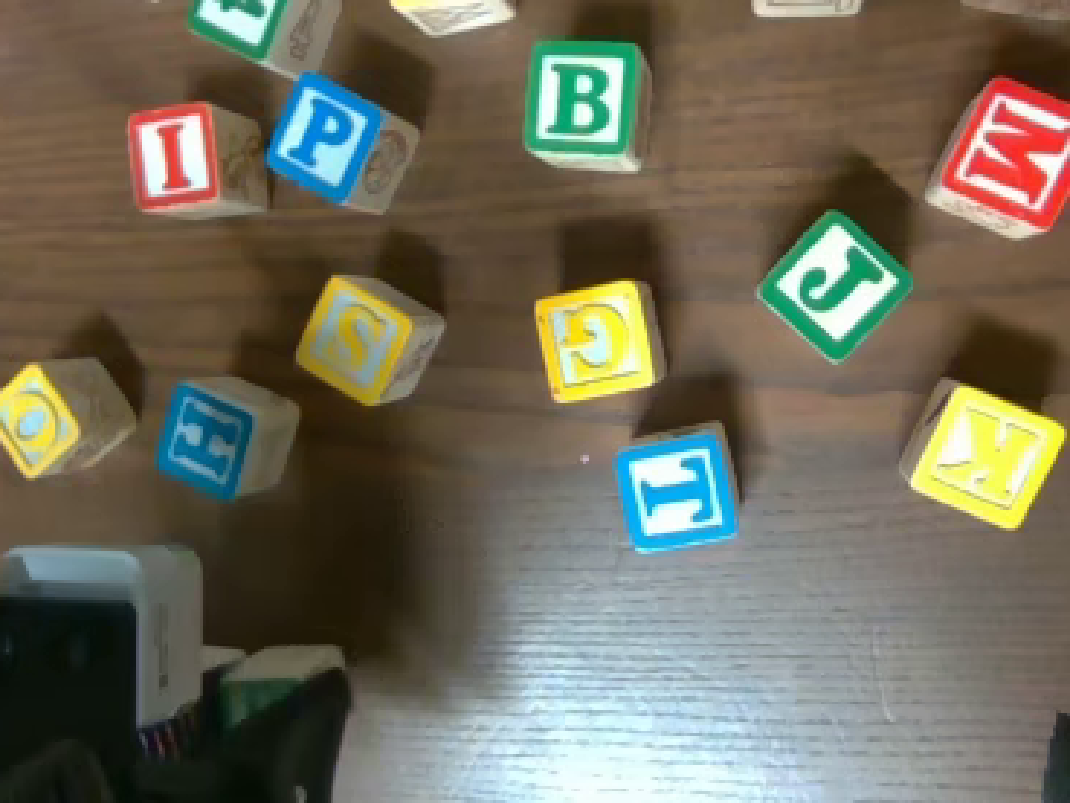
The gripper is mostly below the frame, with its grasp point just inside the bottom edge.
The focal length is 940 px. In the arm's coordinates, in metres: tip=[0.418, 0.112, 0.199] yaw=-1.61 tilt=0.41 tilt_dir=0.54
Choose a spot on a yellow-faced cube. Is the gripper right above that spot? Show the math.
Yellow-faced cube: at (601, 334)
Going straight down, the gripper lands at: (704, 520)
Gap right in the picture ≈ -0.029 m
Gap up in the picture ≈ 0.052 m
Picture right, in the arm's axes = (cos(yaw), sin(yaw)) = (cos(-1.61), sin(-1.61)) = (-0.039, -0.999)
Picture up, in the arm's axes = (-sin(yaw), cos(yaw)) = (0.999, -0.039)
Move = gap right × picture right + gap up × picture up = -0.029 × (-0.039, -0.999) + 0.052 × (0.999, -0.039) = (0.053, 0.027) m
Goal = tip + move = (0.418, 0.112) + (0.053, 0.027) = (0.471, 0.139) m
Distance to move = √(0.053² + 0.027²) = 0.059 m
Lined up (within 0.02 m)? 0.059 ≥ 0.02, so no
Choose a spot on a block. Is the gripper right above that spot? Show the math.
Block: at (1007, 175)
Going straight down, the gripper lands at: (704, 520)
Gap right in the picture ≈ 0.074 m
Gap up in the picture ≈ 0.092 m
Picture right, in the arm's axes = (cos(yaw), sin(yaw)) = (cos(-1.61), sin(-1.61)) = (-0.039, -0.999)
Picture up, in the arm's axes = (-sin(yaw), cos(yaw)) = (0.999, -0.039)
Move = gap right × picture right + gap up × picture up = 0.074 × (-0.039, -0.999) + 0.092 × (0.999, -0.039) = (0.089, -0.078) m
Goal = tip + move = (0.418, 0.112) + (0.089, -0.078) = (0.507, 0.034) m
Distance to move = √(0.089² + (-0.078)²) = 0.118 m
Lined up (within 0.02 m)? 0.118 ≥ 0.02, so no
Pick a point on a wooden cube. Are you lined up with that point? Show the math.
Wooden cube: at (375, 331)
Going straight down, the gripper lands at: (704, 520)
Gap right in the picture ≈ -0.098 m
Gap up in the picture ≈ 0.052 m
Picture right, in the arm's axes = (cos(yaw), sin(yaw)) = (cos(-1.61), sin(-1.61)) = (-0.039, -0.999)
Picture up, in the arm's axes = (-sin(yaw), cos(yaw)) = (0.999, -0.039)
Move = gap right × picture right + gap up × picture up = -0.098 × (-0.039, -0.999) + 0.052 × (0.999, -0.039) = (0.056, 0.096) m
Goal = tip + move = (0.418, 0.112) + (0.056, 0.096) = (0.474, 0.208) m
Distance to move = √(0.056² + 0.096²) = 0.111 m
Lined up (within 0.02 m)? 0.111 ≥ 0.02, so no
